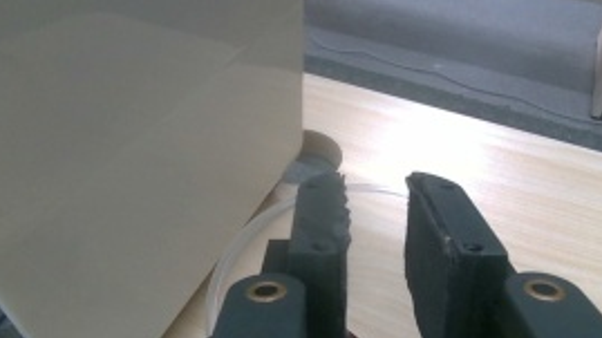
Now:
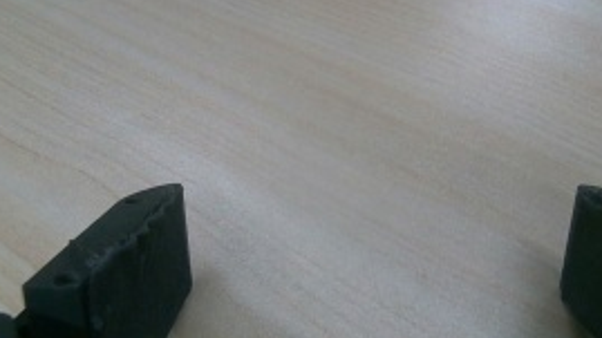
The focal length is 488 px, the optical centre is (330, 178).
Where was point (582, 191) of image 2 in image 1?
on the gripper
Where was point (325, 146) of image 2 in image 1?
out of view
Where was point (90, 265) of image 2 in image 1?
on the gripper
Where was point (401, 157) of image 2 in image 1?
out of view
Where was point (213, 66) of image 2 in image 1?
out of view
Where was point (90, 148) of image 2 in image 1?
out of view
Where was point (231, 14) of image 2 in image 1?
out of view
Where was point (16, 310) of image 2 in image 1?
on the gripper
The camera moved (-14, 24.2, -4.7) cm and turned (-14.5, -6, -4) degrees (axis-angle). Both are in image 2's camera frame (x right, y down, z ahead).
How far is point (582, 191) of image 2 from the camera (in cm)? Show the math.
Same point in image 1: it moves with the camera, so can't triangulate
Estimated depth ≈ 8.4 cm
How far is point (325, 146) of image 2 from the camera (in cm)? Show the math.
Same point in image 1: out of view, so can't triangulate
Estimated depth ≈ 12.3 cm
